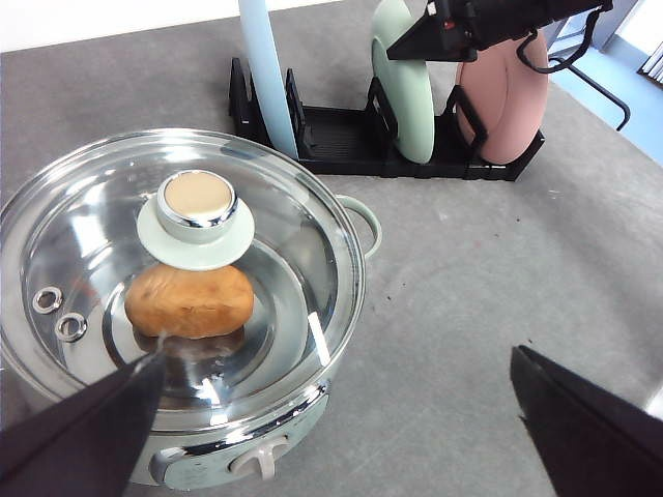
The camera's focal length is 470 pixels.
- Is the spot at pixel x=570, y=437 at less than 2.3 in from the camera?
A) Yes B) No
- B
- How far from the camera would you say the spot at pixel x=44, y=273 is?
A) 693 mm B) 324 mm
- B
